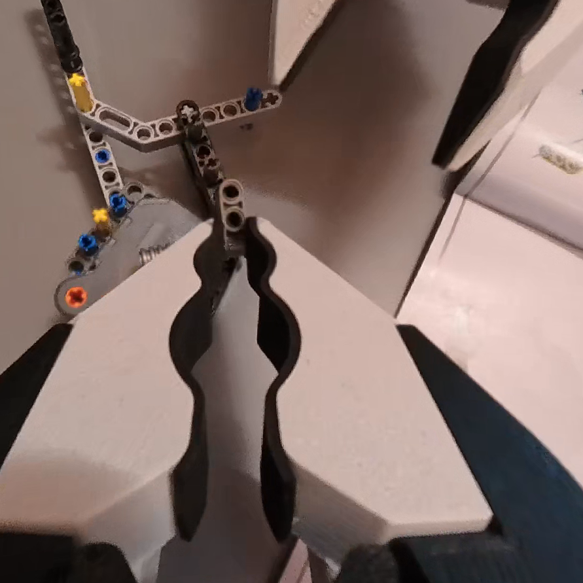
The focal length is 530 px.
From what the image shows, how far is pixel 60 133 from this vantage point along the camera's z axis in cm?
20.7

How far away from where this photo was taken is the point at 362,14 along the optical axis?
0.807 feet

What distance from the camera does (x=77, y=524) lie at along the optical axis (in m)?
0.062

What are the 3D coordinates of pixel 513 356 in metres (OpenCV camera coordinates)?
(0.076, 0.022, 0.198)

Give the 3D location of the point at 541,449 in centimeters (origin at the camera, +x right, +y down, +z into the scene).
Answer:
(3.4, 2.1, 7.8)

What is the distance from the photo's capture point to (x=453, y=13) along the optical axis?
252 mm

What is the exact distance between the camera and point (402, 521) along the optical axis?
0.067m

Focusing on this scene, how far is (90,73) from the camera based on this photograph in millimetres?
218

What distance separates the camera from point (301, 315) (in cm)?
9.8

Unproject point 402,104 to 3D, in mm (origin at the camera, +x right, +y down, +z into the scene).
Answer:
(46, -82, 232)

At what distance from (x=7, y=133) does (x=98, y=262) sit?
9.3cm

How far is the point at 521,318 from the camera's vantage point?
0.665 feet

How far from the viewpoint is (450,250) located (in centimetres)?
20.8
